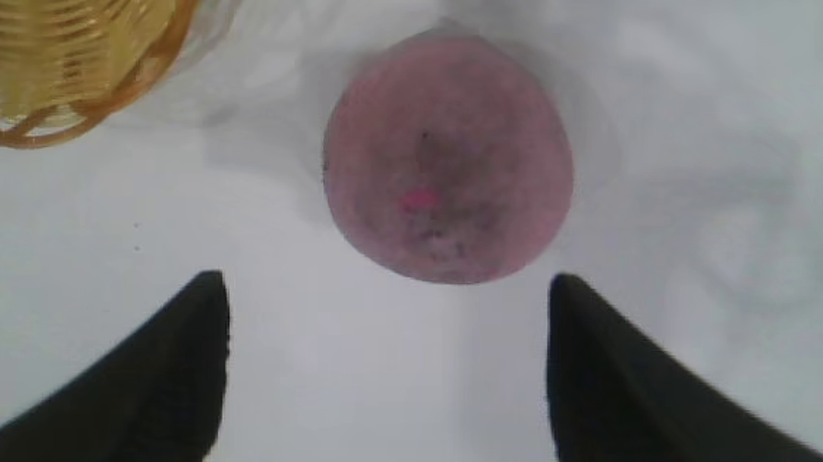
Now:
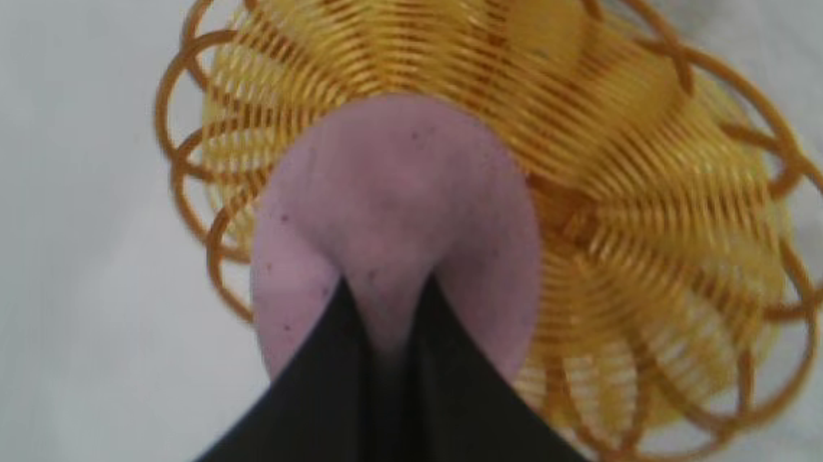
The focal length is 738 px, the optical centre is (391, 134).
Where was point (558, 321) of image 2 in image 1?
[62, 18]
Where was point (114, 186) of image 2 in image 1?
out of view
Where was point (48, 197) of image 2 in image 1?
out of view
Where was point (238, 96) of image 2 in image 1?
out of view
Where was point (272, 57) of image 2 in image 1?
out of view
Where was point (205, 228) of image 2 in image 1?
out of view
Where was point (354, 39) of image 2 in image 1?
out of view
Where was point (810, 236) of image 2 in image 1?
out of view
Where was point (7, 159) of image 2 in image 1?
out of view
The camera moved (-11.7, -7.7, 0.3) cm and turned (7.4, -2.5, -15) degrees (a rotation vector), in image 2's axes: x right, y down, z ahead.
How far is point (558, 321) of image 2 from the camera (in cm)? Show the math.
Match in image 1: (62, 18)
Lens distortion: small
With the camera's turn undone = (62, 18) rotated by (-7.4, 2.5, 15) degrees = (133, 40)
Shift in x = 133 − 558 = -425 px
Pixels from centre = 133 − 391 = -258 px
Depth = (focal length × move right − pixels from centre × move ahead) ÷ shift = (738 × (-11.7) − (-258) × 0.3) ÷ (-425) = (-8634.6 − (-77.4)) ÷ (-425) = -8557.2 ÷ (-425) = 20.1 cm
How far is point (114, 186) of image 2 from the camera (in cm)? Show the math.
Match in image 1: out of view, so can't triangulate
Depth ≈ 25.8 cm
